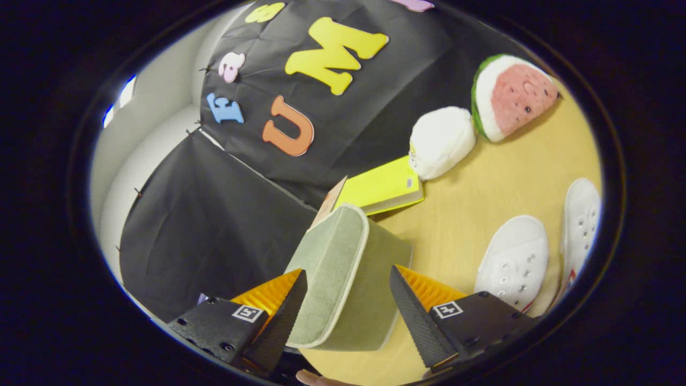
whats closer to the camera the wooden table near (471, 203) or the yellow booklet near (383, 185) wooden table
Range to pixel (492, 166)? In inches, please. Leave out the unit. 9.0
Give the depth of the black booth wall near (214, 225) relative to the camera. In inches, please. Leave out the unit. 31.9
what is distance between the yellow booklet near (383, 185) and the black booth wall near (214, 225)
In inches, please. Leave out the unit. 39.8
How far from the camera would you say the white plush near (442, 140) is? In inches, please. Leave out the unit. 10.8
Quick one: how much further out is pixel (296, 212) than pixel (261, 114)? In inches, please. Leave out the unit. 13.4
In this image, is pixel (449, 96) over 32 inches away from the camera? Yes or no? No
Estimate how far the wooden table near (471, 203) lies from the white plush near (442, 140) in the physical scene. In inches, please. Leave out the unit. 5.7
